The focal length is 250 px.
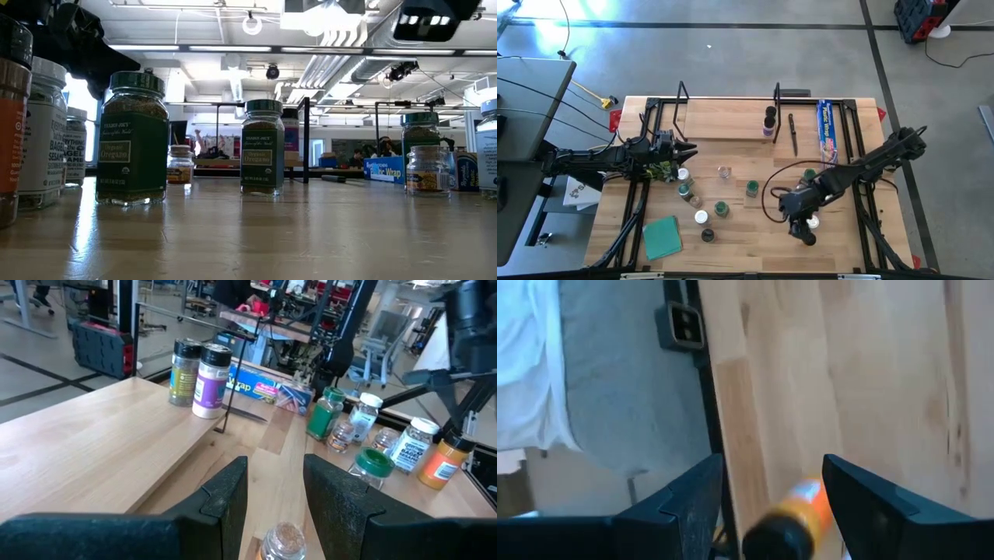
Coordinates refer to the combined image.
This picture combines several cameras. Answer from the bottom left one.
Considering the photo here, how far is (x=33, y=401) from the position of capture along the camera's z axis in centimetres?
167.9

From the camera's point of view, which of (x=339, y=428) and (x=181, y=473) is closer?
(x=181, y=473)

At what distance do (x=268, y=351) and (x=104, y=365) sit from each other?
147.2 cm

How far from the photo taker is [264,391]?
24.60 inches

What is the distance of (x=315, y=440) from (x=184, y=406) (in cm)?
27.2

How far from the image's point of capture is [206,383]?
38.5 centimetres

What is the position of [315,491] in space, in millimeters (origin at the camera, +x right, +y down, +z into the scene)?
(23, 24, 89)

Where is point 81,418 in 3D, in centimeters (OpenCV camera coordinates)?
(-22.5, -0.5, 33.2)

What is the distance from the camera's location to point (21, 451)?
0.850 feet

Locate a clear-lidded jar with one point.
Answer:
[284, 540]

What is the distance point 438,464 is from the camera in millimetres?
460

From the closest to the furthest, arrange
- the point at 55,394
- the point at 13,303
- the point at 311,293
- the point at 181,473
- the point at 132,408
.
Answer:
the point at 181,473 < the point at 132,408 < the point at 55,394 < the point at 311,293 < the point at 13,303

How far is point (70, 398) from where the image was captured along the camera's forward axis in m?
1.812

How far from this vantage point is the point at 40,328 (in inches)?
111.86

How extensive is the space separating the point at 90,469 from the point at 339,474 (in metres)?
0.267

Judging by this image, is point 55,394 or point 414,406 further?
point 414,406

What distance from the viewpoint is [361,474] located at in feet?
0.978

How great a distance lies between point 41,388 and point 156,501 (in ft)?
6.936
